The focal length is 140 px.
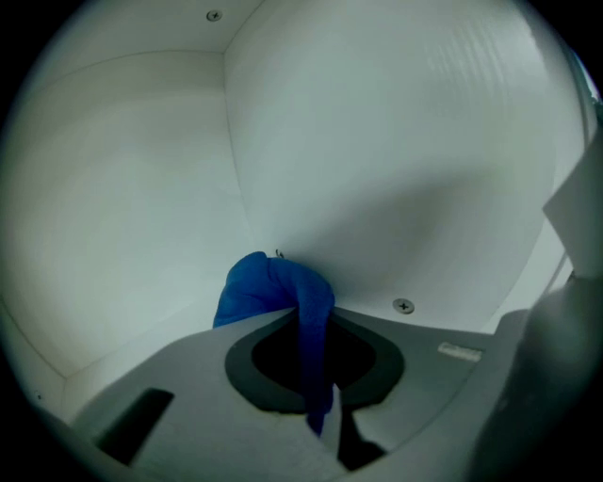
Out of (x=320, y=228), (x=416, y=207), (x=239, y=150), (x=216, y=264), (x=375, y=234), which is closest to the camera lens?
(x=416, y=207)

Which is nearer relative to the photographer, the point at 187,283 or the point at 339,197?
the point at 339,197

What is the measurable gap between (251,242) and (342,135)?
0.562 feet

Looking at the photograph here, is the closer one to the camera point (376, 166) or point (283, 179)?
point (376, 166)

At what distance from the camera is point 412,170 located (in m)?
0.057

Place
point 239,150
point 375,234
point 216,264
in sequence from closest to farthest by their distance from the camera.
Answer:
point 375,234, point 239,150, point 216,264

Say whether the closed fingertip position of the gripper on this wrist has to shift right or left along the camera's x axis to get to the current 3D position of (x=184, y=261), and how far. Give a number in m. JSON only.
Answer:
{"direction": "left", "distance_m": 0.147}

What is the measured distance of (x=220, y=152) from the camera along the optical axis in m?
0.137

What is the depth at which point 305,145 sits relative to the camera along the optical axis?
0.297 ft

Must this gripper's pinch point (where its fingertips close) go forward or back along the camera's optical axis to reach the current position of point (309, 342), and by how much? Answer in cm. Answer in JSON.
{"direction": "back", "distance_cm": 2.8}

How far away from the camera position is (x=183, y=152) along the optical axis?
4.23 inches

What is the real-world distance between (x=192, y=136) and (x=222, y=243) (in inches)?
5.15

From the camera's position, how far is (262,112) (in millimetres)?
99

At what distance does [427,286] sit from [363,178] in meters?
0.080

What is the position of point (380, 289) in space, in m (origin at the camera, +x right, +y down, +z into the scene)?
(0.056, 0.037, 0.097)

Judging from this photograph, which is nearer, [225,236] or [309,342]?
[309,342]

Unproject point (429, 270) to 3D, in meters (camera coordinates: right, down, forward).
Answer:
(0.075, 0.019, 0.069)

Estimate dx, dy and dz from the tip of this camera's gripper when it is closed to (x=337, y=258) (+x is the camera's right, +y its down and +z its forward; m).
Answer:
(0.018, -0.038, 0.003)

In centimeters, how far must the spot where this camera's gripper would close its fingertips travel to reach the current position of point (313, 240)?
5.5

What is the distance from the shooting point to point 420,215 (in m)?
0.063

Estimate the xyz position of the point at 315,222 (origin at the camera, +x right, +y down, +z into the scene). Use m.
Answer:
(0.008, -0.014, 0.115)

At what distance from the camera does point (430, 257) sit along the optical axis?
67 millimetres

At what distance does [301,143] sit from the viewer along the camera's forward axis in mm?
92

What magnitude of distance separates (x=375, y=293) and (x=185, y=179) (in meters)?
0.211

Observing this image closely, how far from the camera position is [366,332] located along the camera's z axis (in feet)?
0.212

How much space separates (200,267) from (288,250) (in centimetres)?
11.3

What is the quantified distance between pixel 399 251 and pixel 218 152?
20.1cm
